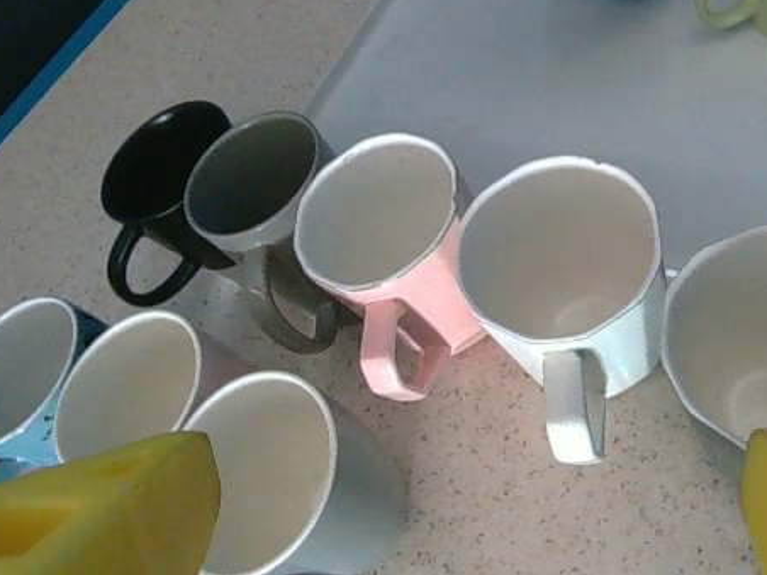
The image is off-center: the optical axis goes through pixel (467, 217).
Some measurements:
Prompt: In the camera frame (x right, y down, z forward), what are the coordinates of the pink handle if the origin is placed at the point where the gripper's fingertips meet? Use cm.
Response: (-3.7, 0.6, 19.2)

